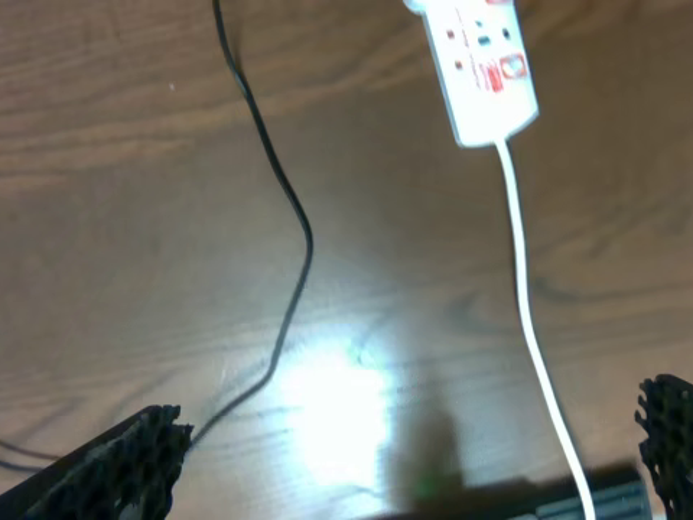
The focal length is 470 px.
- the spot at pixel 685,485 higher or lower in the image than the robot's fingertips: Lower
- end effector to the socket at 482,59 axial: 30.0 centimeters
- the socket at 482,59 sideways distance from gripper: Right 6.4 centimeters
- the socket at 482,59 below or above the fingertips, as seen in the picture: Above
